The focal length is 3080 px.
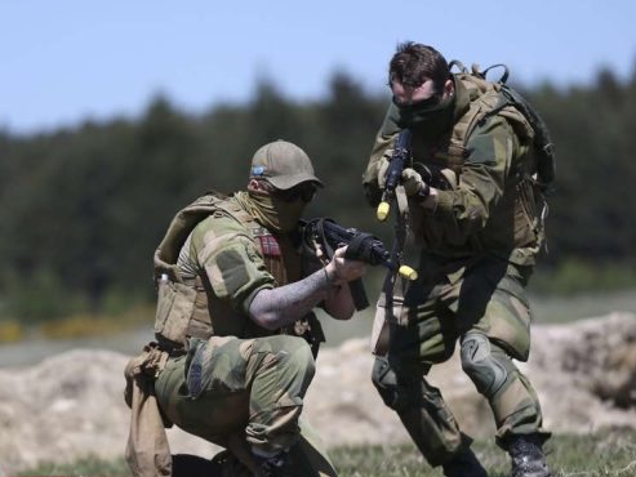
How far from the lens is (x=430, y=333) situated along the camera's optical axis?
51.2 ft

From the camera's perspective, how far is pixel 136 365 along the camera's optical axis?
15.3m

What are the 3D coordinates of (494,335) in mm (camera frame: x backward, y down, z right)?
(-15032, 475, 863)

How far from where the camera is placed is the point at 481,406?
28.0 m

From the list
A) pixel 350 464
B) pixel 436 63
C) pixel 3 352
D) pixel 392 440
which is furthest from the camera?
pixel 3 352

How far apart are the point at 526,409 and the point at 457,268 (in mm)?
1088

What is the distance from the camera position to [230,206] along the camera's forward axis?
49.6 ft

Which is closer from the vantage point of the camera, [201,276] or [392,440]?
[201,276]

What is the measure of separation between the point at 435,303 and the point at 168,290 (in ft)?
4.60

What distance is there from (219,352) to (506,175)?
5.55 feet

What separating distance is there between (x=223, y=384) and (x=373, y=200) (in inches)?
61.4

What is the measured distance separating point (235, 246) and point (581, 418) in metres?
14.5

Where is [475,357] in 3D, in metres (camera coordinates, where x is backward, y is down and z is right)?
(-14.85, 0.58, 0.76)

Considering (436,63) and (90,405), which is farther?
(90,405)

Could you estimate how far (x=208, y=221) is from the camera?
1486 cm

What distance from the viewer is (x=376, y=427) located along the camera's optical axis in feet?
96.5

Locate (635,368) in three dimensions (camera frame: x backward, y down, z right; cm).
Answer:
(-2821, 119, 291)

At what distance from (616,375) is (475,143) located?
46.2ft

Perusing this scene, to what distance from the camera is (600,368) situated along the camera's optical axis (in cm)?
2968

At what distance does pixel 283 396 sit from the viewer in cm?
1412

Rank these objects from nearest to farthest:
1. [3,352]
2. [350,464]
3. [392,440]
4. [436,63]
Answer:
[436,63]
[350,464]
[392,440]
[3,352]

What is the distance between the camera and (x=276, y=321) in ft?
46.3

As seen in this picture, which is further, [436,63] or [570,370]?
[570,370]
